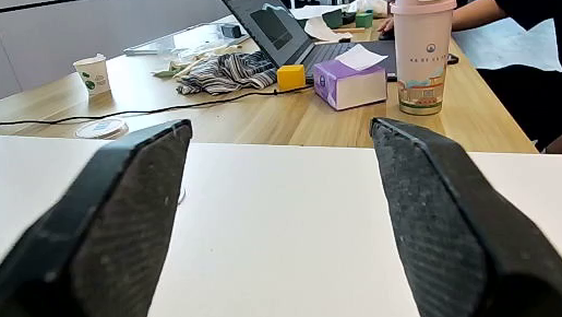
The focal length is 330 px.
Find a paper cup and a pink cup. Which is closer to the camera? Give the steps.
Paper cup: at (92, 72), depth ≈ 87.3 cm
Pink cup: at (422, 12), depth ≈ 47.2 cm
Compare the depths: 47.2 < 87.3
Answer: pink cup
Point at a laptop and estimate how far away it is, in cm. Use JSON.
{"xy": [260, 10], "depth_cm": 91.6}
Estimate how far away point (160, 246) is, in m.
0.08
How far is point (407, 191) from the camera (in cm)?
7.7
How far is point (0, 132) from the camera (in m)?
0.70
